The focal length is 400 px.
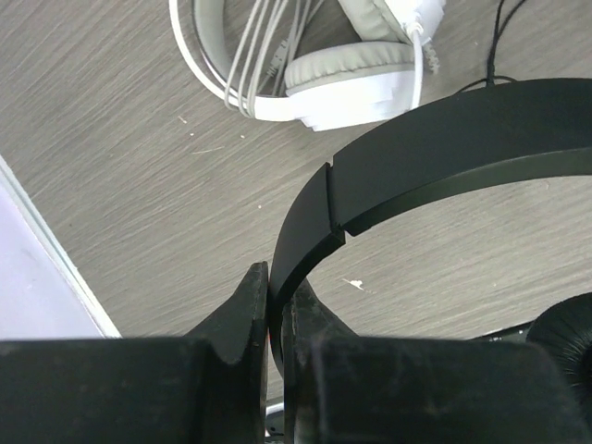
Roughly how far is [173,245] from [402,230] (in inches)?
10.01

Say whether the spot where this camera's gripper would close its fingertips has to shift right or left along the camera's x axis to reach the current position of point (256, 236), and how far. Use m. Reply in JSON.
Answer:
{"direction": "left", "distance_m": 0.034}

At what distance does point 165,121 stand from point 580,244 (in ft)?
1.34

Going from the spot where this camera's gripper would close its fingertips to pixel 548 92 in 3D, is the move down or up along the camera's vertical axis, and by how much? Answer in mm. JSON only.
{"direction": "up", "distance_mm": 44}

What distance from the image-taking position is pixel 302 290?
0.11 metres

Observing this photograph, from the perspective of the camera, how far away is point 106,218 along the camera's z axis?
46.8 centimetres

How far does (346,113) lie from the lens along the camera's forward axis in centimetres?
27.8

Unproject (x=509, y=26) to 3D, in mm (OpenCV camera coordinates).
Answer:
(167, -154, 319)

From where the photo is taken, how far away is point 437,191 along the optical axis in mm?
76

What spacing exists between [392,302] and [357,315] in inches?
1.58

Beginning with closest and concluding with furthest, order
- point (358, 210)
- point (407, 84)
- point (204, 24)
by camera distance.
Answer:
point (358, 210), point (407, 84), point (204, 24)

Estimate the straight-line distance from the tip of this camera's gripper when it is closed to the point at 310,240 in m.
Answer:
0.06

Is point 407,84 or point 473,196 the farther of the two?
point 473,196

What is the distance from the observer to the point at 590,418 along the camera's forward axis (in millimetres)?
151

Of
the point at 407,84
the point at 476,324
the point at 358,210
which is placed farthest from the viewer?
the point at 476,324

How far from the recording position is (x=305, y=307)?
98 millimetres

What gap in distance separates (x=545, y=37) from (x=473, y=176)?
0.32 m

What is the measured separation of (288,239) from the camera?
4.07 inches

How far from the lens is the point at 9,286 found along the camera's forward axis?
19.78 inches

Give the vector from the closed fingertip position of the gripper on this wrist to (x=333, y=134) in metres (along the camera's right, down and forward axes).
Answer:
(0.043, -0.100, 0.227)

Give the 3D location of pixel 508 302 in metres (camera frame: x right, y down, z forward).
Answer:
(0.202, 0.076, 0.385)

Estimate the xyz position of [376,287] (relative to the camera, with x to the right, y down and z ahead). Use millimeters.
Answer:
(82, 67, 413)

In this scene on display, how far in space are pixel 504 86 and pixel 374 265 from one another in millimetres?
333

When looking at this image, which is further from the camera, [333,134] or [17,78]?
[17,78]

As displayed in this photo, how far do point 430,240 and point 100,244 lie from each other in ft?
1.25

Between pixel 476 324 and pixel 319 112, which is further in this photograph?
pixel 476 324

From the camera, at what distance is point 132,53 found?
39.8cm
